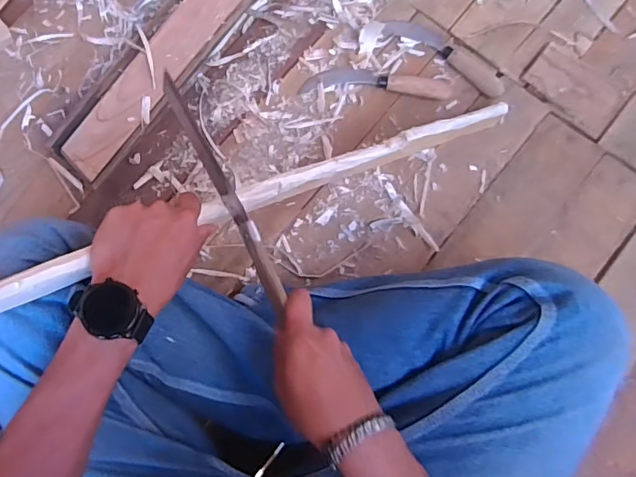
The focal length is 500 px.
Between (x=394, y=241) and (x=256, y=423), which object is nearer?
(x=256, y=423)

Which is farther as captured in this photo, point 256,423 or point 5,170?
point 5,170

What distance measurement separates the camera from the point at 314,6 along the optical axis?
738 millimetres

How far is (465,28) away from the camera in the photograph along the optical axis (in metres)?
0.777

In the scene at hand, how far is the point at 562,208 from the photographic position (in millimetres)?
765

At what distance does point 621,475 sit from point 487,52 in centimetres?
57.4

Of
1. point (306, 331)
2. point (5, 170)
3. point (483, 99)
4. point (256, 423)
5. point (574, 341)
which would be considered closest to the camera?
point (306, 331)

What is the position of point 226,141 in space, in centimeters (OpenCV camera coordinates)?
(-13.2, -13.6, 68.9)

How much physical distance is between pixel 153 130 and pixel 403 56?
14.56 inches

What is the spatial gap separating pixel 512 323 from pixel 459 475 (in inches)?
5.58

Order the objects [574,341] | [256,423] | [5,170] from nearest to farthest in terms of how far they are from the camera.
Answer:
[574,341]
[256,423]
[5,170]

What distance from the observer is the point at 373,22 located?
718 mm

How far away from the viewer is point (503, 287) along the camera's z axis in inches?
20.24

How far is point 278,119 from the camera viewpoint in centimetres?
70.1

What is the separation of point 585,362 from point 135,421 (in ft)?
1.300

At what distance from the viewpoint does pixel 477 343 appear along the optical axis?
0.508 m

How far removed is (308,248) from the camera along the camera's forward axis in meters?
0.694

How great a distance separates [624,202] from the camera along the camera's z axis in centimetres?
76.9

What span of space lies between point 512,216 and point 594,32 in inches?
11.97

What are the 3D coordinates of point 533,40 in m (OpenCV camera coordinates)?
(0.295, -0.285, 0.787)

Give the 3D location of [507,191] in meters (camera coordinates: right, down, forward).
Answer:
(0.244, -0.066, 0.747)

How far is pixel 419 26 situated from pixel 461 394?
518 millimetres

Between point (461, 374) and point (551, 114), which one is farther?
point (551, 114)
